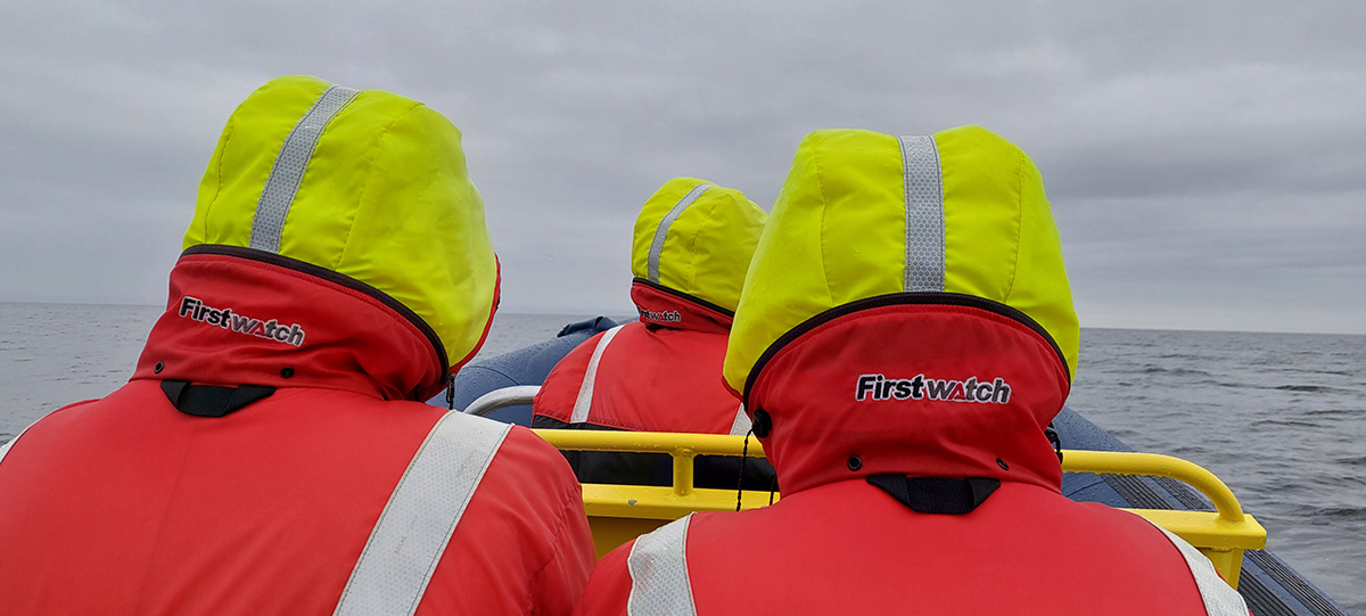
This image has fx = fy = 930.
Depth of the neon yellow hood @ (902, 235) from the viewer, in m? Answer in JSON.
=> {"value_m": 0.798}
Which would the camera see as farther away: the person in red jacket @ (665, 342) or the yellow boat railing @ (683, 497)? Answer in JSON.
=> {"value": "person in red jacket"}
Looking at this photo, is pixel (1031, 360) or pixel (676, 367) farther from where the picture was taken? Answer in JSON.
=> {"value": "pixel (676, 367)"}
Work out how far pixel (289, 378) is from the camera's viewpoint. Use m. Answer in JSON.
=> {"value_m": 0.852}
